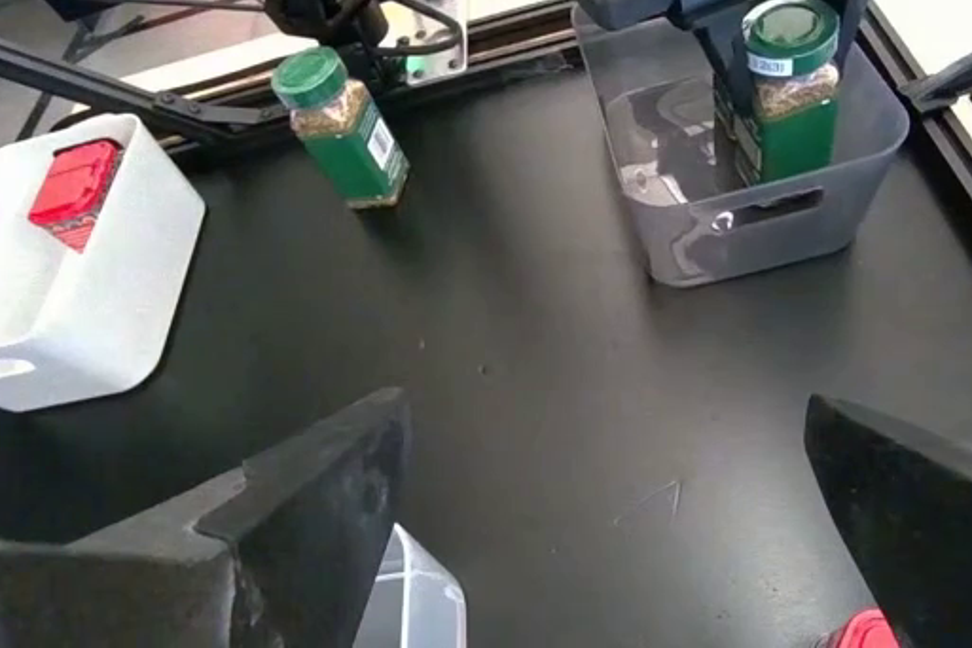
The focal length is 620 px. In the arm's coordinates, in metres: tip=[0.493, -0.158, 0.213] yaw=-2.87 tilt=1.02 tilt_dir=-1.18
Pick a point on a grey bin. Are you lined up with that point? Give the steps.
Grey bin: pixel (720, 230)
Going straight down, the gripper lands at: (669, 626)
Error right in the image ~ 0.047 m
Error up in the image ~ 0.166 m
Image right, in the arm's axes = (cos(yaw), sin(yaw)) = (cos(-2.87), sin(-2.87)) = (-0.963, -0.268)
Image up, in the arm's axes = (-sin(yaw), cos(yaw)) = (0.268, -0.963)
Move = error right * image right + error up * image up = 0.047 * (-0.963, -0.268) + 0.166 * (0.268, -0.963) = (-0.001, -0.172) m
Goal = tip + move = (0.493, -0.158) + (-0.001, -0.172) = (0.492, -0.330) m
Distance to move = sqrt((-0.001)**2 + (-0.172)**2) = 0.172 m
Lined up (within 0.02 m)? 0.172 >= 0.02, so no
